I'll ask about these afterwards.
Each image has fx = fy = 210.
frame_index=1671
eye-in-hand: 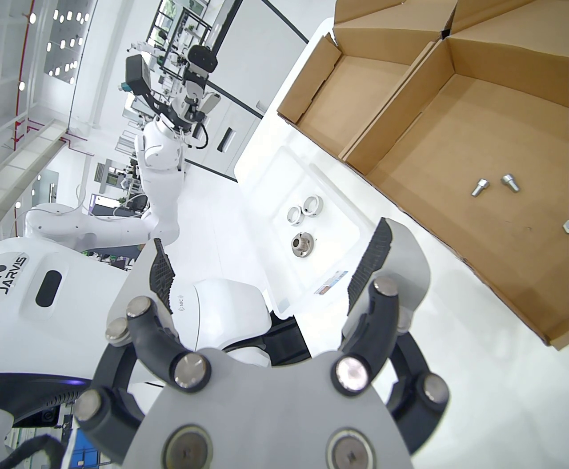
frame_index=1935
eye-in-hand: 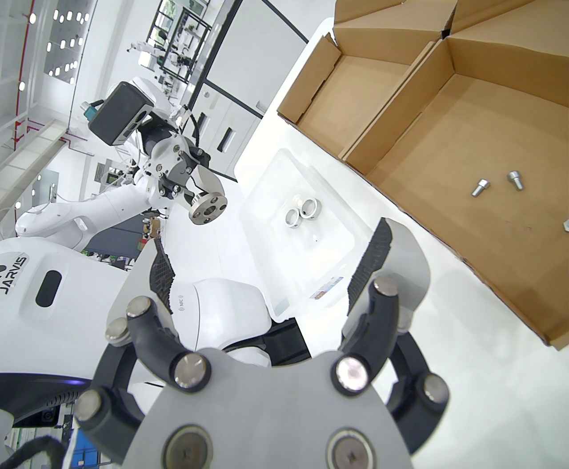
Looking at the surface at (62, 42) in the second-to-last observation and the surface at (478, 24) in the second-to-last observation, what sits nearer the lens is the surface at (478, 24) in the second-to-last observation.
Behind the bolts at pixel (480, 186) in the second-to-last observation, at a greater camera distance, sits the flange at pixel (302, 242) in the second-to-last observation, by 203 mm.
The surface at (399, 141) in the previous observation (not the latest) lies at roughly 347 mm from the camera.
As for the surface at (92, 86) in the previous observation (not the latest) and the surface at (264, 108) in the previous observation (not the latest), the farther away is the surface at (92, 86) in the previous observation (not the latest).
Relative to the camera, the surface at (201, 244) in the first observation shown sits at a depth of 3242 mm.
